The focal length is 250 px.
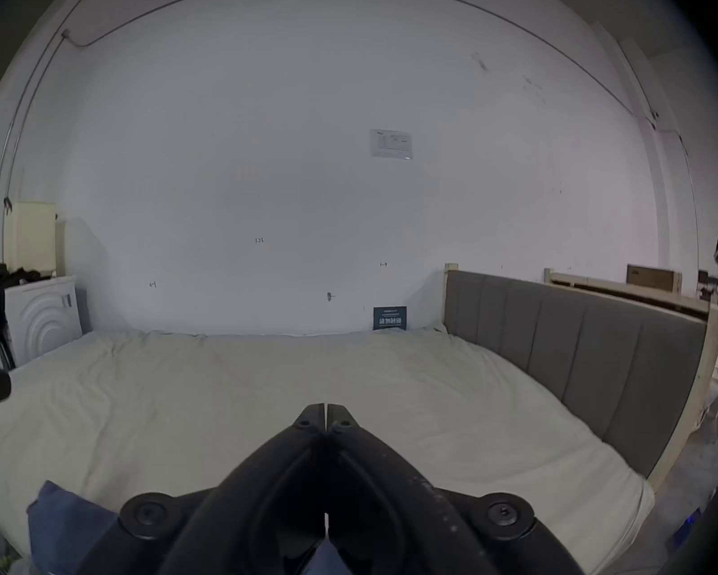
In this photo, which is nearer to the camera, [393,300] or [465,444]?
[465,444]

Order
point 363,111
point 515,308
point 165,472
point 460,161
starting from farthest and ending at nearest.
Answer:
point 460,161 > point 363,111 > point 515,308 > point 165,472

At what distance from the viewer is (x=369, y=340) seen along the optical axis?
109.2 centimetres

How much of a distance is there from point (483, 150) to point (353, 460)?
1673 millimetres

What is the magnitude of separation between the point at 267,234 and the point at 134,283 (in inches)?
33.39

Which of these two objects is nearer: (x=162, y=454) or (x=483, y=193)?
(x=162, y=454)

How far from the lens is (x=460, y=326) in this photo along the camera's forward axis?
106.6 centimetres

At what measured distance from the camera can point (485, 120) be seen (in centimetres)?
125.7

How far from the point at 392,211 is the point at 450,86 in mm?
950

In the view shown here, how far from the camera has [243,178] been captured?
3.616 feet

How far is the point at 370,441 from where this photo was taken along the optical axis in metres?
0.07

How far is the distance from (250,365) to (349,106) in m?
1.32

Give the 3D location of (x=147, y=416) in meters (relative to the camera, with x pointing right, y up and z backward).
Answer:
(-0.511, -0.317, -0.422)

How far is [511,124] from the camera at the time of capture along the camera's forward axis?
128.9 cm

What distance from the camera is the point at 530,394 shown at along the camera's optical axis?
1.760 feet

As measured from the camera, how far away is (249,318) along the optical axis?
3.883 ft

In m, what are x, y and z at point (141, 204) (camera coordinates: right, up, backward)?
(-1.187, 0.483, -1.008)

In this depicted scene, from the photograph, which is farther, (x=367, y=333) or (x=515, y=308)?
(x=367, y=333)

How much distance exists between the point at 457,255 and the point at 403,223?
35.0 centimetres

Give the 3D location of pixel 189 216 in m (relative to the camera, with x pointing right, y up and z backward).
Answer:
(-0.852, 0.376, -1.075)

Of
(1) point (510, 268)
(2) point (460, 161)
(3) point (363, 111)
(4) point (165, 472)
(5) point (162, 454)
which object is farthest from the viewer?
(1) point (510, 268)

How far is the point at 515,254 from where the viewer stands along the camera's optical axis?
1.39m

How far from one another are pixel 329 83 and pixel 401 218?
0.85 m
